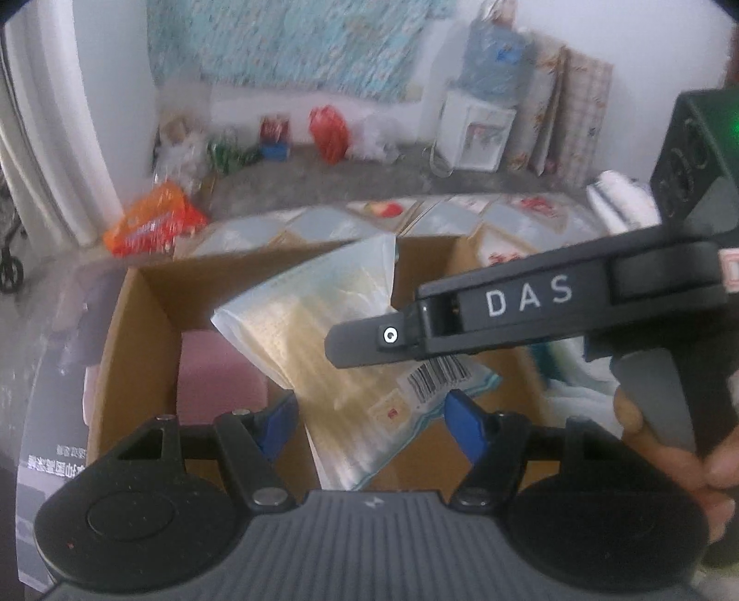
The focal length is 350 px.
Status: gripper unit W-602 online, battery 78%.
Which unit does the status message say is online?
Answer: The status message says gripper unit W-602 is online.
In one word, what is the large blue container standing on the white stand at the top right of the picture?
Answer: Bottle
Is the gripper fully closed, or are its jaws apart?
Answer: The gripper's jaws are apart, with a packet visible between them.
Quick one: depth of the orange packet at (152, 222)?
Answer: 109.5cm.
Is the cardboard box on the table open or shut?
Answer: It is open.
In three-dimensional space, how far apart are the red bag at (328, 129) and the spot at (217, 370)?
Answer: 141.3cm.
